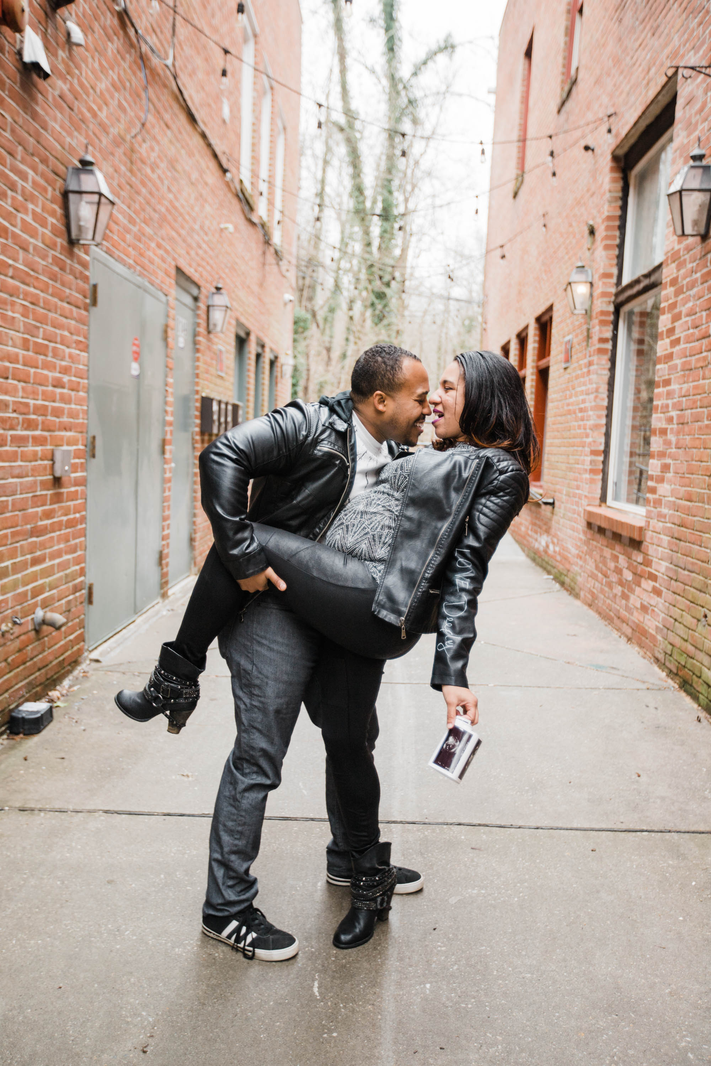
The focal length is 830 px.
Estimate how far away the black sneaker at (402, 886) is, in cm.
270.1
